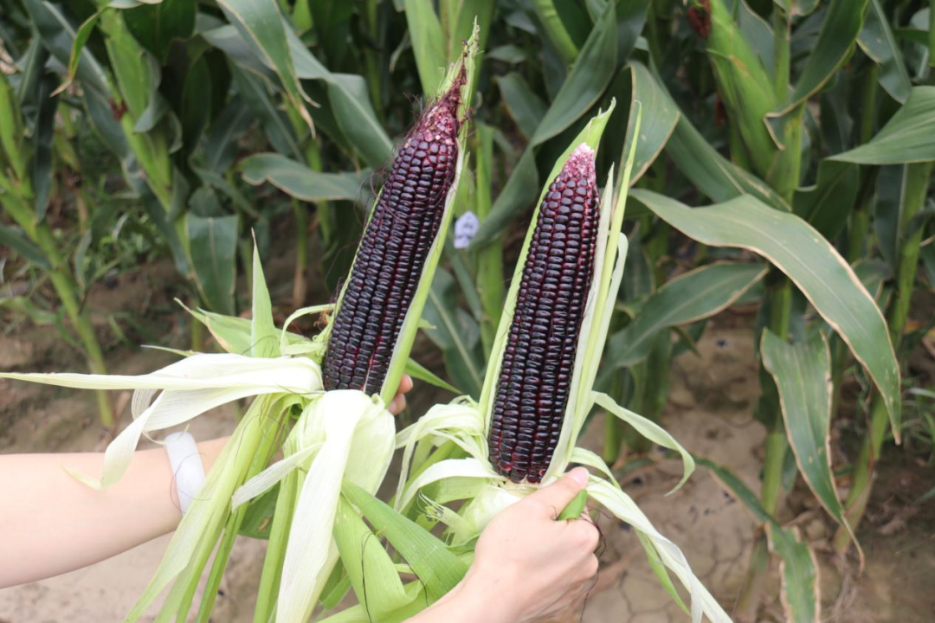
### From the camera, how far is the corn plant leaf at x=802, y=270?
That's 112cm.

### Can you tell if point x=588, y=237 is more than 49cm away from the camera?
Yes.

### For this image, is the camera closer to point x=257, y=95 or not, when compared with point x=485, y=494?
No.

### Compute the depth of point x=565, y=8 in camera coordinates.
122cm, roughly.

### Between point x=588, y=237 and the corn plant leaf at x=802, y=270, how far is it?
About 30cm.

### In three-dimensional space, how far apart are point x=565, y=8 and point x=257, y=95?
Straight line: 62cm.

